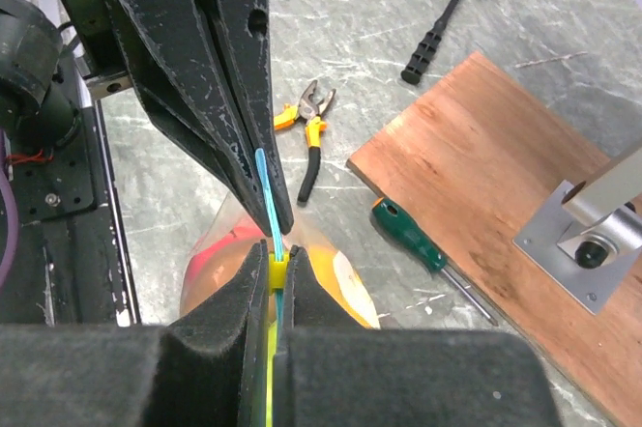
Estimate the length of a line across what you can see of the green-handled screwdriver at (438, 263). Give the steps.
Real size: about 16.0 cm
Edge pixels: (376, 201), (497, 322)
Size in the image = sqrt((497 - 376)^2 + (322 - 201)^2) = 171 px
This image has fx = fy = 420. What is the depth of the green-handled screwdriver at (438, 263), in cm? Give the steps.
Distance = focal length * real size / size in the image = 420 * 16.0 / 171 = 39.3 cm
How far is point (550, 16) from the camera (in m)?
0.54
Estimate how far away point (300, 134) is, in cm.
45.0
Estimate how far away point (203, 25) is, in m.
0.13
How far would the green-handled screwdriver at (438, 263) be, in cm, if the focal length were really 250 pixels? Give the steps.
Distance = focal length * real size / size in the image = 250 * 16.0 / 171 = 23.4 cm
